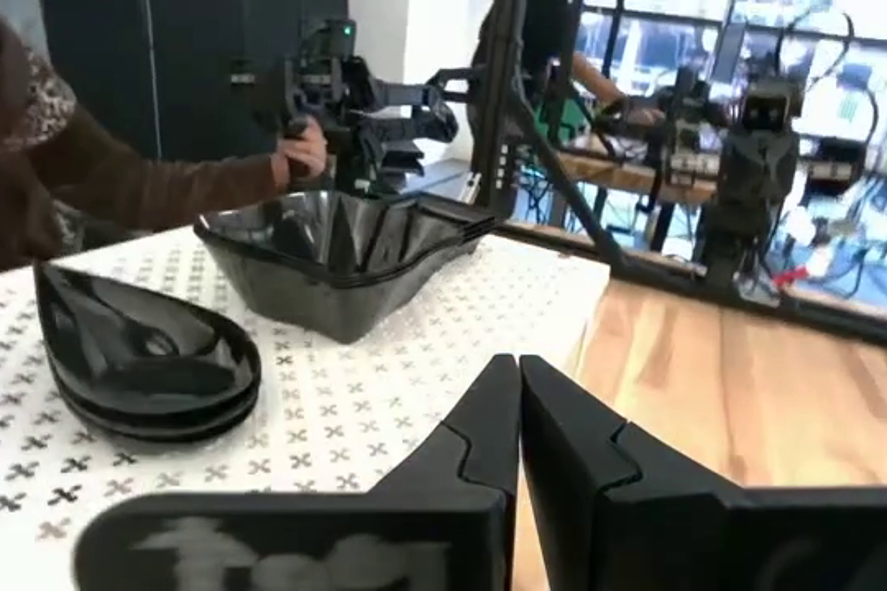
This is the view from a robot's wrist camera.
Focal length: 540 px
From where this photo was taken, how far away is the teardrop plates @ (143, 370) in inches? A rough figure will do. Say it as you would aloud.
six inches
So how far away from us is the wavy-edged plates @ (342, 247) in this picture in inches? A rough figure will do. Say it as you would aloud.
eleven inches
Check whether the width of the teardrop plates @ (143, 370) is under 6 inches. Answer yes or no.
yes
